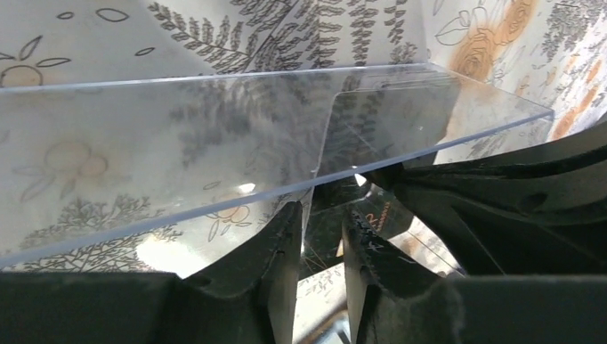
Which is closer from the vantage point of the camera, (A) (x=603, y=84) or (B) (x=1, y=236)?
(B) (x=1, y=236)

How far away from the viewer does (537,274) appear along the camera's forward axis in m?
0.119

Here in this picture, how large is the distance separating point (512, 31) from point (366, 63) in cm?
11.6

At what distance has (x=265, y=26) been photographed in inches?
4.88

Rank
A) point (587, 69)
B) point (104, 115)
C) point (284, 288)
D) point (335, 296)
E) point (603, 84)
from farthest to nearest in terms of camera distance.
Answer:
point (603, 84) > point (587, 69) > point (335, 296) > point (104, 115) > point (284, 288)

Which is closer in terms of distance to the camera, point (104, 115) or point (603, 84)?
point (104, 115)

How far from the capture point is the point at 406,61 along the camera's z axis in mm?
173

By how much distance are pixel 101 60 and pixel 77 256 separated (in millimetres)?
65

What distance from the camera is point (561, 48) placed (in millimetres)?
265

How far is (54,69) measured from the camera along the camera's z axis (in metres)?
0.098

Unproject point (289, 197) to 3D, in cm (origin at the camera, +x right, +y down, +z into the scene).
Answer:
(-0.6, 1.1, 16.7)

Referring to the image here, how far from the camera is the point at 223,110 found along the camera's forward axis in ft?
0.428

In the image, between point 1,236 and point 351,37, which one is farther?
point 351,37

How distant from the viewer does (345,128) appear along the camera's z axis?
0.434 feet

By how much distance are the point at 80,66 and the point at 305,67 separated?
2.85 inches

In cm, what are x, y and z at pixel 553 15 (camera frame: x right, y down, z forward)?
(16.1, -10.1, 23.2)

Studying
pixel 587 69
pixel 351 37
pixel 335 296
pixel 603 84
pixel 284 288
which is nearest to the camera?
pixel 284 288

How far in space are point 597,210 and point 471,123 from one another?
0.069 meters

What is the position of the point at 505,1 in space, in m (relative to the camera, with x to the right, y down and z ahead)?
(0.108, -0.091, 0.195)

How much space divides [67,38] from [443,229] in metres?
0.138

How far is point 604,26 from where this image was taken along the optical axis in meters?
0.293

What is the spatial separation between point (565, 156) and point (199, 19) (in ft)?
0.379

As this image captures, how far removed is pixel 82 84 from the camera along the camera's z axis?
0.338 feet
